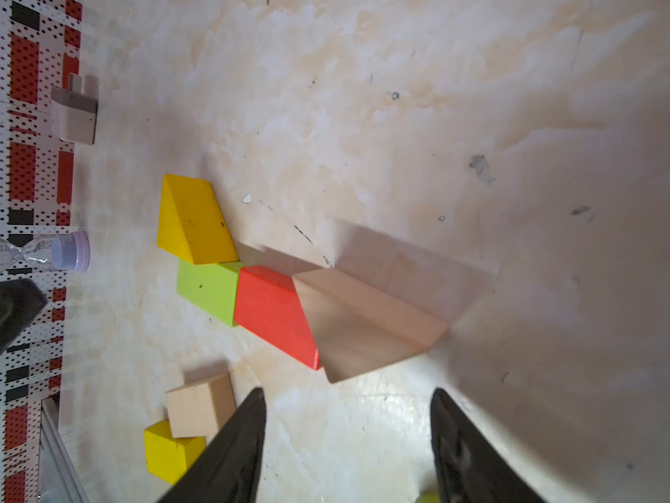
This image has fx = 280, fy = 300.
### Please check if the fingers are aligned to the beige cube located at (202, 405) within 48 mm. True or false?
false

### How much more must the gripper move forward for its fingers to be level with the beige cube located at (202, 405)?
Close to 53 mm.

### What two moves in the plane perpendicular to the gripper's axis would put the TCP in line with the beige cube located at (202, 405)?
Go 88 mm to the left and 74 mm down.

